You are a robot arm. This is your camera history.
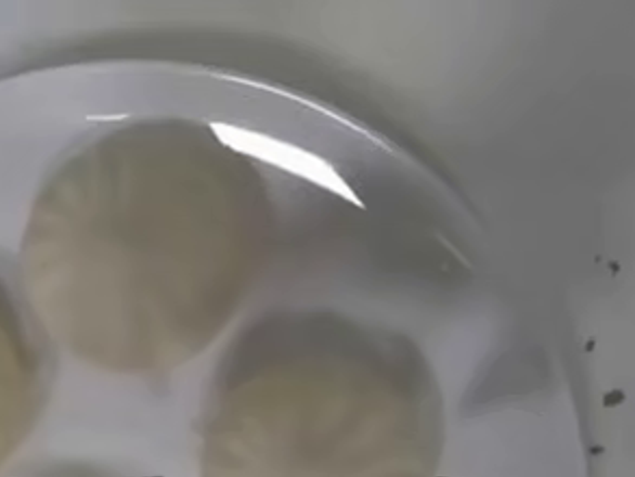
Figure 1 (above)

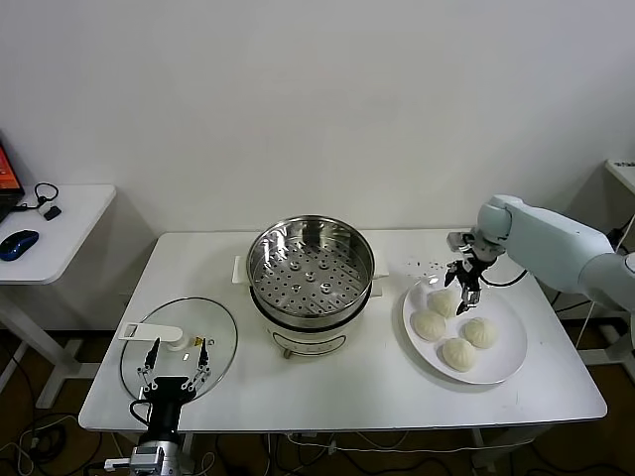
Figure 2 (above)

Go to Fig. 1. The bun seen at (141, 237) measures 75 millimetres across.
